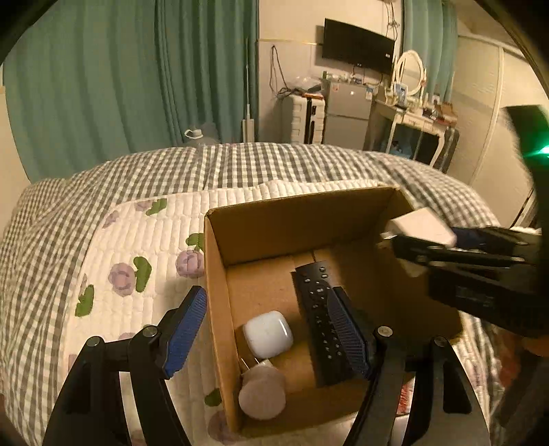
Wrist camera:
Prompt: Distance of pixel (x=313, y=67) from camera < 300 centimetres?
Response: yes

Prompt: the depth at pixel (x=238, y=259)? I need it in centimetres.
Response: About 25.7 centimetres.

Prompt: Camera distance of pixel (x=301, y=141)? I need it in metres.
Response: It's roughly 1.576 metres from the lens.

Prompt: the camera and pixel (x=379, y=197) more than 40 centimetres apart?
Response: no

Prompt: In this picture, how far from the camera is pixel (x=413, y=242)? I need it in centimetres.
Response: The depth is 12.5 centimetres.

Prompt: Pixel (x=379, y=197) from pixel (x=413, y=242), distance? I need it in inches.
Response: Estimated: 4.3 inches.

